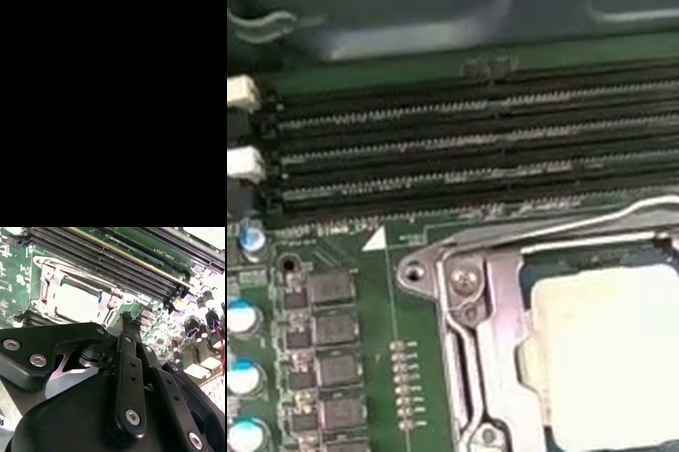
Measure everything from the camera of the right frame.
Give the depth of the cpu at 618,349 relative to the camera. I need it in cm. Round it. ~21 centimeters
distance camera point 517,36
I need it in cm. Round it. ~24 centimeters
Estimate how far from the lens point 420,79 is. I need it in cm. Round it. ~23 centimeters
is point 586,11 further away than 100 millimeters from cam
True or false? true
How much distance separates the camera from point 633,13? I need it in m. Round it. ~0.24 meters
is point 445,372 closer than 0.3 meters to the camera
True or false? true
